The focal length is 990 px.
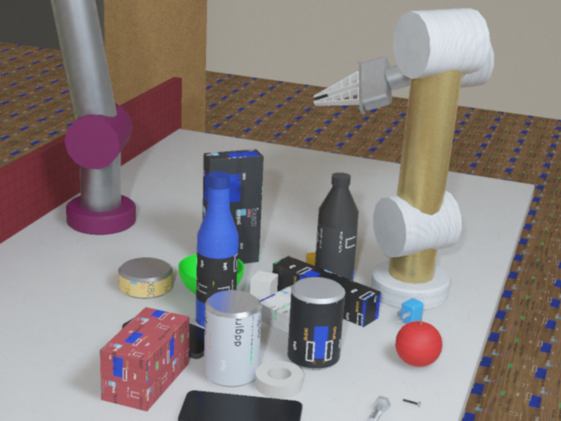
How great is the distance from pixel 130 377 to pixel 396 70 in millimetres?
762

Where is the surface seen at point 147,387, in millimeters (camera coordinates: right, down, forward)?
(-166, 221, 1236)

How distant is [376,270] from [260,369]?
340mm

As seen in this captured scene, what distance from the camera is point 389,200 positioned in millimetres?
1512

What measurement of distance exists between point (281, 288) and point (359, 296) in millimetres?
149

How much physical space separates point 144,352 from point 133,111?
94.3cm

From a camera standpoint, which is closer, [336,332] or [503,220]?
[336,332]

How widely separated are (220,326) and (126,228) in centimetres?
54.0

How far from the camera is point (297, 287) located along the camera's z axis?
1347 mm

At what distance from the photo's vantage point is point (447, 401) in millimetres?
1305

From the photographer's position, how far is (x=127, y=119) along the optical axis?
1.75 m

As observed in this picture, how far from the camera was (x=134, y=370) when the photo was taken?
1233mm

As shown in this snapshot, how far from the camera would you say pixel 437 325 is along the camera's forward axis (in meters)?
1.50

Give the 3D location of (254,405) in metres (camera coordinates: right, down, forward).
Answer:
(-0.033, 0.248, 1.260)

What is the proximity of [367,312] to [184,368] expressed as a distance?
29.6 centimetres

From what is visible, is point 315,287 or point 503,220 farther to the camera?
point 503,220

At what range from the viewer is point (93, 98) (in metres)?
1.68

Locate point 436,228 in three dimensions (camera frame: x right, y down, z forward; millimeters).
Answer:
(238, 27, 1506)

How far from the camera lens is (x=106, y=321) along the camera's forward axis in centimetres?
146.1

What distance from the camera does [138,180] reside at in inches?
78.96
